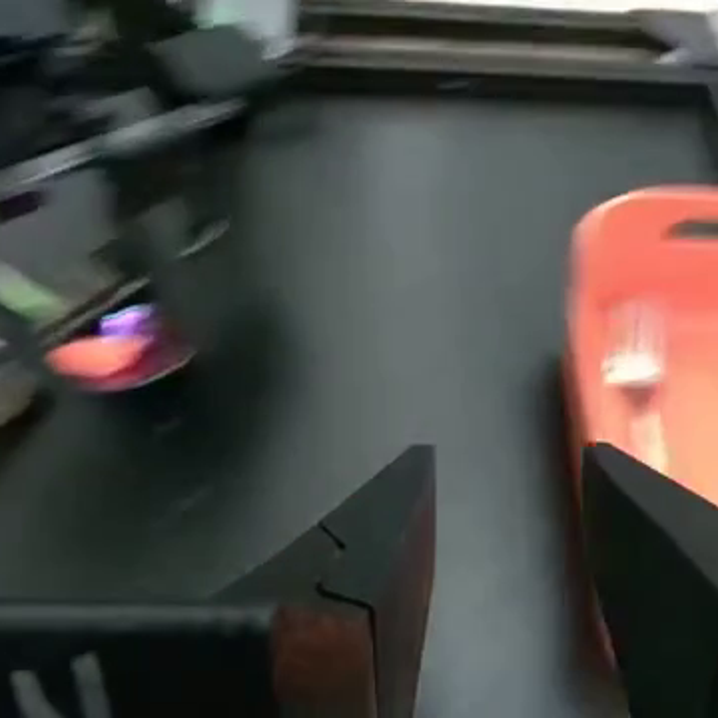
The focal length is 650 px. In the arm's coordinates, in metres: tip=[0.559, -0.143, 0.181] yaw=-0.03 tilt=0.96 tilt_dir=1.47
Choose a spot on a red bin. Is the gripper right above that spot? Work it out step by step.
Red bin: at (631, 363)
Spot straight below the gripper: (426, 658)
Offset right in the image ~ 0.091 m
Offset up in the image ~ 0.123 m
Image right, in the arm's axes = (cos(yaw), sin(yaw)) = (cos(-0.03), sin(-0.03)) = (1.000, -0.030)
Image up, in the arm's axes = (-sin(yaw), cos(yaw)) = (0.030, 1.000)
Move = offset right * image right + offset up * image up = 0.091 * (1.000, -0.030) + 0.123 * (0.030, 1.000) = (0.095, 0.120) m
New position = tip + move = (0.559, -0.143) + (0.095, 0.120) = (0.654, -0.023) m
Distance to move = sqrt(0.095**2 + 0.120**2) = 0.153 m
Lined up (within 0.02 m)? 0.153 >= 0.02, so no
